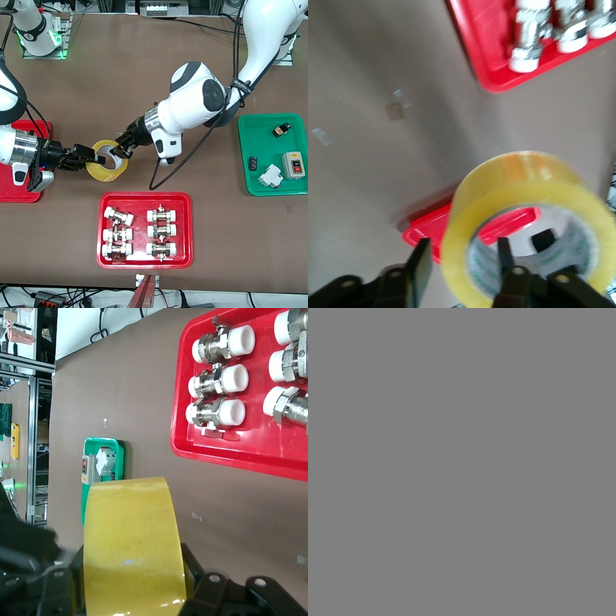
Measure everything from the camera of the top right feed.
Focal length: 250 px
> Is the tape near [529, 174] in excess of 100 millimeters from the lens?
Yes.
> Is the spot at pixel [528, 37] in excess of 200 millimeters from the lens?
Yes.
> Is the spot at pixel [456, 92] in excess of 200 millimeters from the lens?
Yes.
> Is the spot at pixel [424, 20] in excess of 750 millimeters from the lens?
No.
